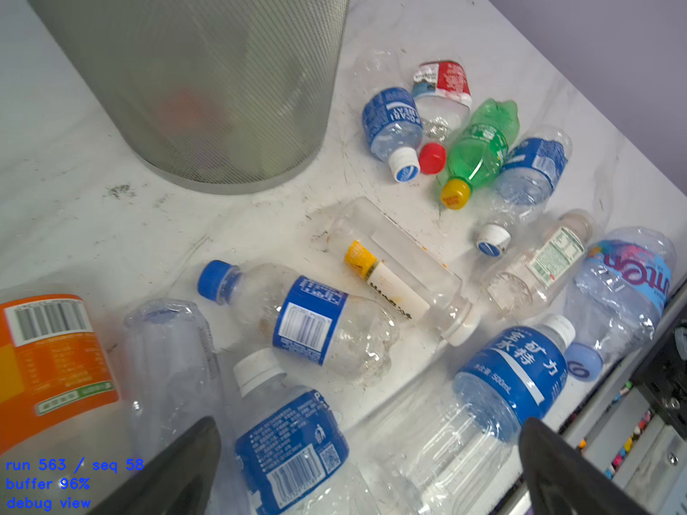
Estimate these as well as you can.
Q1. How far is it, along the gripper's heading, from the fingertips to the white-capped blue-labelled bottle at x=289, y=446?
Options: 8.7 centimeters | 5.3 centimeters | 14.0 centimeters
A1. 5.3 centimeters

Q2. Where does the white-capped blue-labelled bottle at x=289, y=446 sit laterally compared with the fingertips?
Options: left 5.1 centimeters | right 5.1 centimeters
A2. left 5.1 centimeters

